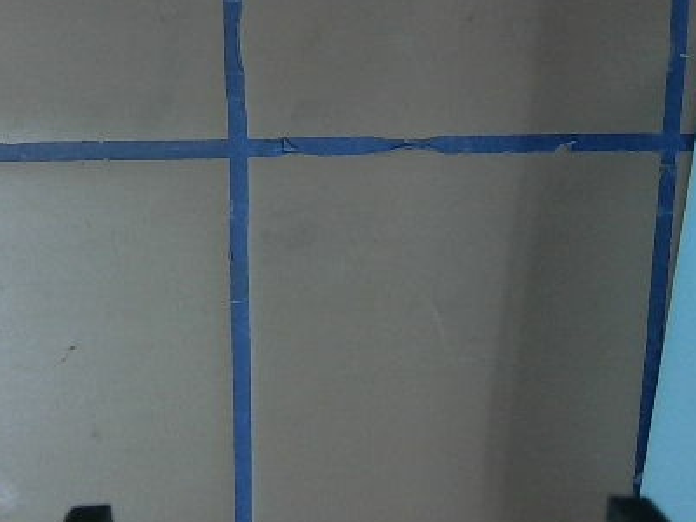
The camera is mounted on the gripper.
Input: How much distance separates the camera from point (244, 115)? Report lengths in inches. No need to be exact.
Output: 17in.
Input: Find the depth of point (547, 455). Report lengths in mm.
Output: 491mm.
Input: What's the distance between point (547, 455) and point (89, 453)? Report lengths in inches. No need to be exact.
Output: 11in.
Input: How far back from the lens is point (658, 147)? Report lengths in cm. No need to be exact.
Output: 45cm.
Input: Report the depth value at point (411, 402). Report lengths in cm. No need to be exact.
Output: 47cm.
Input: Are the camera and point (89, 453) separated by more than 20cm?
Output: Yes.
